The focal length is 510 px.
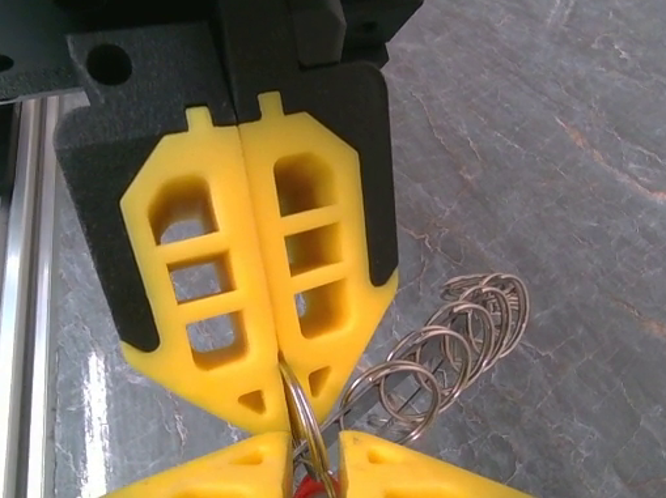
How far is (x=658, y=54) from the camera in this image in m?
0.469

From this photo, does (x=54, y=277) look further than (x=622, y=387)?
Yes

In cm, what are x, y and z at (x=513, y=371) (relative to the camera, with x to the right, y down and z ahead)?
(10.5, 7.2, 29.8)

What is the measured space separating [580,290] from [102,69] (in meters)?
0.322

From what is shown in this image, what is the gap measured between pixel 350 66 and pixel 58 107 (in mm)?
399

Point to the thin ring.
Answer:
(301, 415)

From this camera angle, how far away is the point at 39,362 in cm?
29.1

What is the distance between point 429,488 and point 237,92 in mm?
65

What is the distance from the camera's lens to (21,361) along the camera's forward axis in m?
0.293

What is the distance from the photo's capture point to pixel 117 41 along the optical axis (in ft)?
0.250

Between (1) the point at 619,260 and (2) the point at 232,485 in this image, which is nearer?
(2) the point at 232,485

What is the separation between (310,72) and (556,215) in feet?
1.060

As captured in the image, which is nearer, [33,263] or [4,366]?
[4,366]

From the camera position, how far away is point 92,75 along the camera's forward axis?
0.077 meters

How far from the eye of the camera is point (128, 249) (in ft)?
0.264

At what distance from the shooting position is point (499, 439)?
0.276 m

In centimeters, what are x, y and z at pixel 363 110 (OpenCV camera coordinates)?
(0.5, -2.4, 8.9)

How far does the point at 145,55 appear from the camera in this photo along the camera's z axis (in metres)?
0.078
